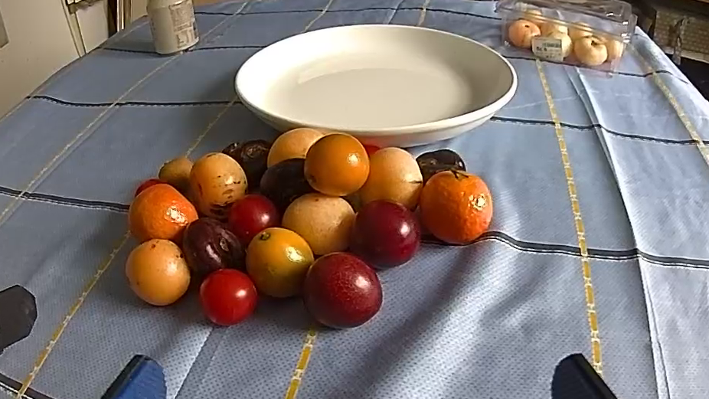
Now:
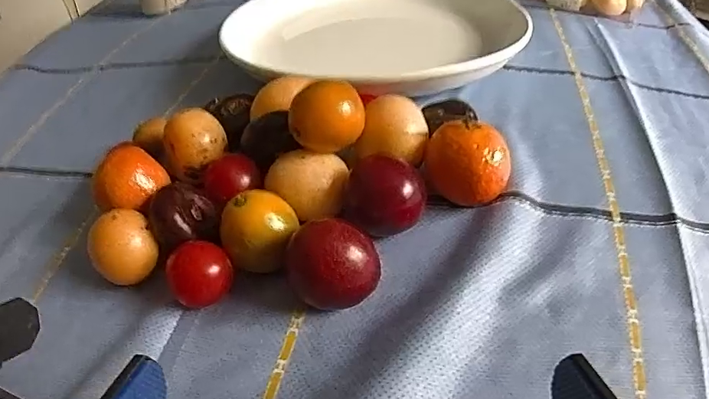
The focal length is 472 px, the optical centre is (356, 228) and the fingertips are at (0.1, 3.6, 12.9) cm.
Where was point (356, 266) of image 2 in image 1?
[363, 292]
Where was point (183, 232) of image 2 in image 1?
[214, 261]
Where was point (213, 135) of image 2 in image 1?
[236, 178]
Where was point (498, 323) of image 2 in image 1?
[479, 341]
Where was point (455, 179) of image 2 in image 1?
[444, 221]
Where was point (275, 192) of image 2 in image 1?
[292, 229]
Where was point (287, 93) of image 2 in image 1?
[302, 144]
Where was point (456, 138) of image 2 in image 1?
[446, 186]
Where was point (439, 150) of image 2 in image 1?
[431, 196]
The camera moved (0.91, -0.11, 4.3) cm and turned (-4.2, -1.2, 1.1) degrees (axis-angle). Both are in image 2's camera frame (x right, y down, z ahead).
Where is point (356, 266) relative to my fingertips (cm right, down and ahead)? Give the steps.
Match in image 1: (363, 292)
Lens distortion: small
Corrected for the turn = (363, 292) rotated by (4.2, 1.2, -1.1) degrees = (374, 257)
Parallax in x = 374 - 356 = 18 px
Pixels from centre = 374 - 356 = 18 px
Depth = (focal length * move right - pixels from centre * move ahead) / parallax = (472 * 0.91 - 18 * 4.3) / 18 = (429.52 - 77.4) / 18 = 352.12 / 18 = 19.6 cm
Right of the camera = (x - centre x) * depth / focal length = (356 - 356) * 19.6 / 472 = 0.0 cm
Down from the camera = (y - centre y) * depth / focal length = (266 - 228) * 19.6 / 472 = 1.6 cm
Offset = (right, down, depth) - fingertips = (0.0, 1.6, 19.6) - (0.1, 3.6, 12.9) = (-0.1, -2.0, 6.7) cm
Would the fingertips close on that exact spot? no
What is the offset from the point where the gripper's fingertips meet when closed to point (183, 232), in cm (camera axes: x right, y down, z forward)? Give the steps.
Match in image 1: (214, 261)
Lens distortion: too large to triangulate
Estimated depth ~ 21.6 cm
Right of the camera ~ -8.3 cm
Down from the camera ~ 0.2 cm
Offset = (right, down, depth) - fingertips = (-8.3, 0.2, 21.6) - (0.1, 3.6, 12.9) = (-8.4, -3.4, 8.7) cm
Would the fingertips close on that exact spot? no
